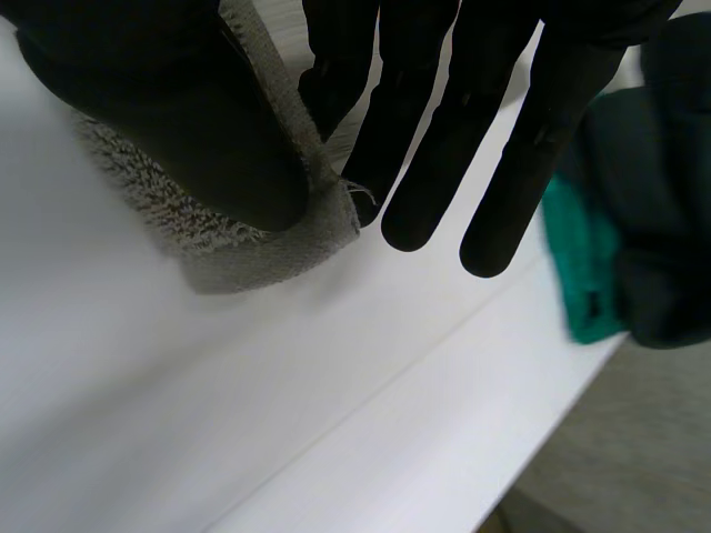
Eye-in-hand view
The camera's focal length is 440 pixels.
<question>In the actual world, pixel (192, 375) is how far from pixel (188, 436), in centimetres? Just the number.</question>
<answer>2.6</answer>
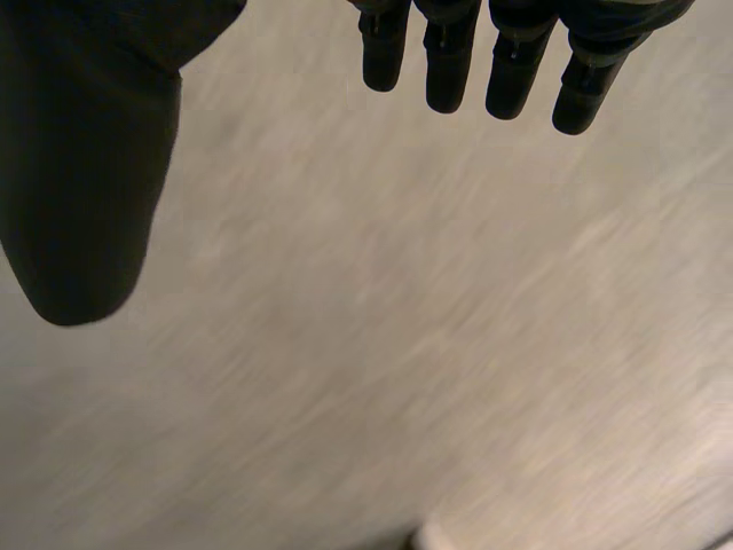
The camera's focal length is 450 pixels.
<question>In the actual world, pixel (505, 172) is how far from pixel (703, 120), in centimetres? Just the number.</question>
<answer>38.2</answer>
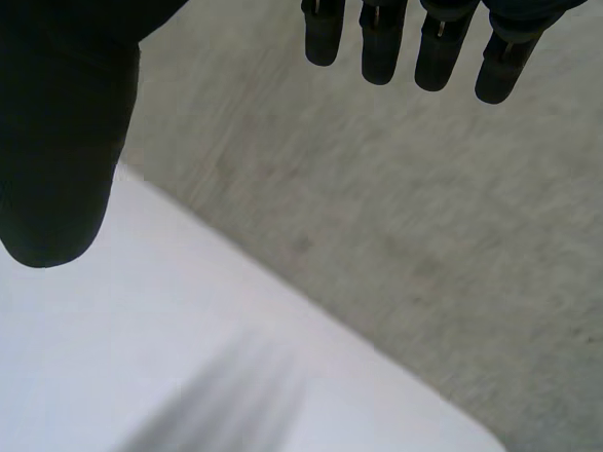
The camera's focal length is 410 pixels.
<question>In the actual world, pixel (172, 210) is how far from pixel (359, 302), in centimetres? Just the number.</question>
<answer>34.8</answer>
